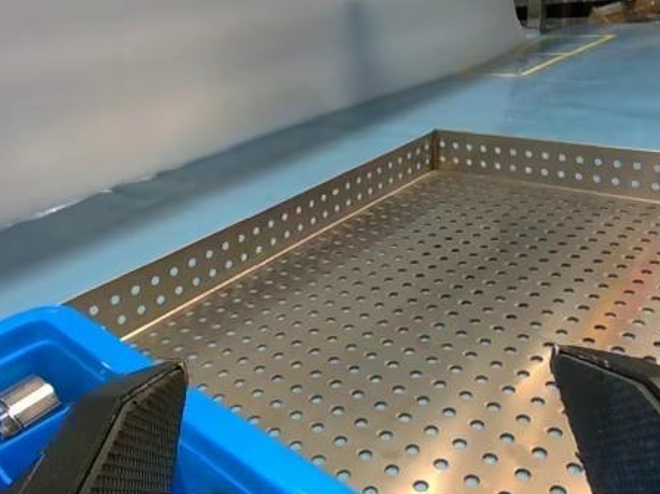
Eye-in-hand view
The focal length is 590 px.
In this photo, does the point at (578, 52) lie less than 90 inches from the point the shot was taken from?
yes
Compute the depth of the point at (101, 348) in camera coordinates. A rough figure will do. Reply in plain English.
The depth is 10 inches.
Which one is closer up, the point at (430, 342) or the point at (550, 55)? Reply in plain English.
It looks like the point at (430, 342) is nearer.
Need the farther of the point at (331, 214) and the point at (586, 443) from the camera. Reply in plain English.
I think the point at (331, 214).
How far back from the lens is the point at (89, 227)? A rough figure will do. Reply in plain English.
22 inches from the camera.
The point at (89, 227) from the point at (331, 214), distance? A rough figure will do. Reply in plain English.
Around 9 inches.
